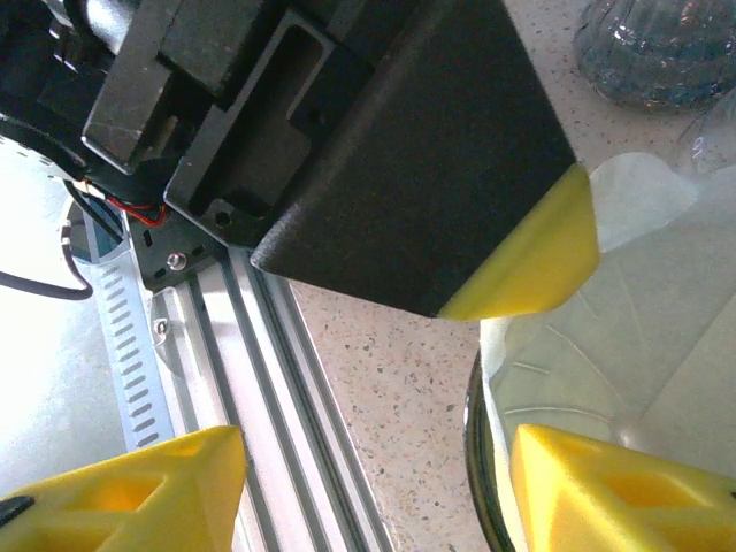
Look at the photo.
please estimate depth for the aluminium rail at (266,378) 29.9 centimeters
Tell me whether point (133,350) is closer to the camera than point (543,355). Nope
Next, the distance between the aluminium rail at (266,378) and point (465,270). 24.5 centimeters
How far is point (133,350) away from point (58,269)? 12.9 centimeters
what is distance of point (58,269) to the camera 39.2 centimeters
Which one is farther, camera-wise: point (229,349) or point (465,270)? Point (229,349)
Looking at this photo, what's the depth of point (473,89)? 6.6 centimeters
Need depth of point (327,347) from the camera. 29.3 centimeters
